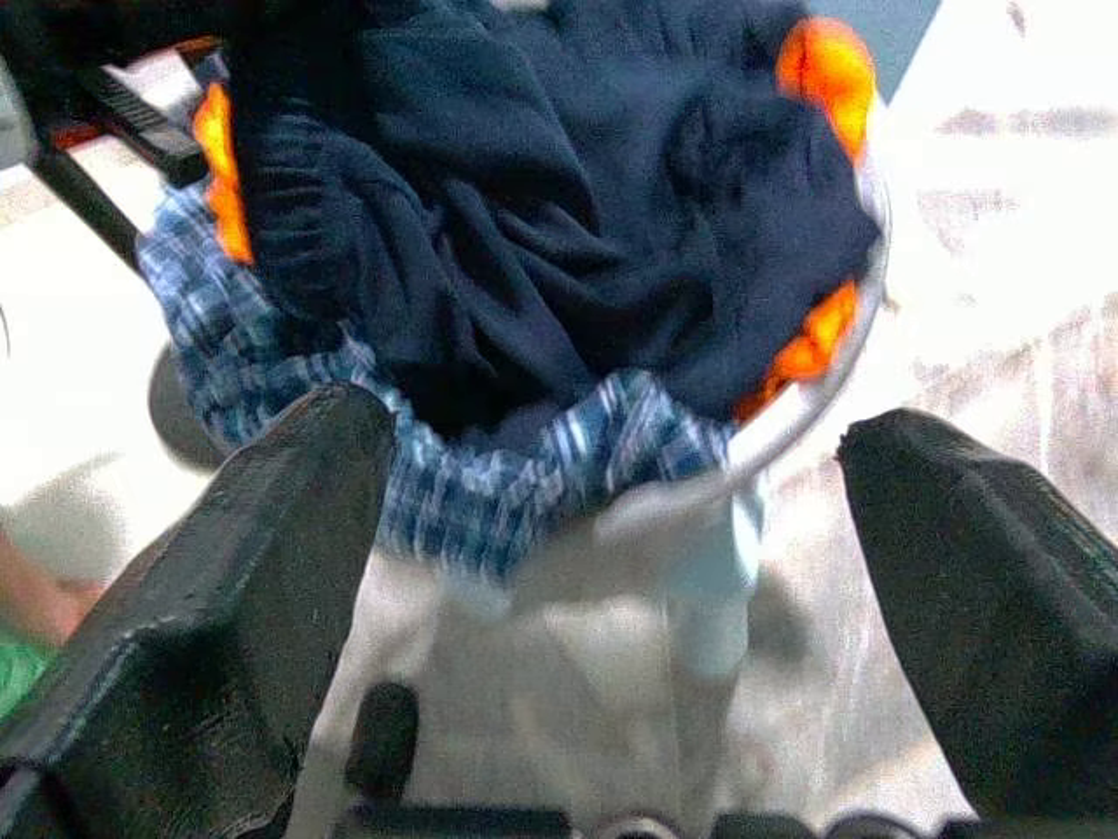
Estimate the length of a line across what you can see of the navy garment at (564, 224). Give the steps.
Real span: about 25.0 cm
Edge pixels: (248, 224), (874, 224)
Span in pixels = 874 - 248 = 626 px
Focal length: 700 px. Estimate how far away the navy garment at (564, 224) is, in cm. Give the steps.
Depth = focal length * real span / span in pixels = 700 * 25.0 / 626 = 28.0 cm
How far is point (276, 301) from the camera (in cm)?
28.6
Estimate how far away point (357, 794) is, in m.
0.76
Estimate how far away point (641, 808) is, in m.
0.72
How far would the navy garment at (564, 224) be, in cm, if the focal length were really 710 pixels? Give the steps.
Depth = focal length * real span / span in pixels = 710 * 25.0 / 626 = 28.4 cm
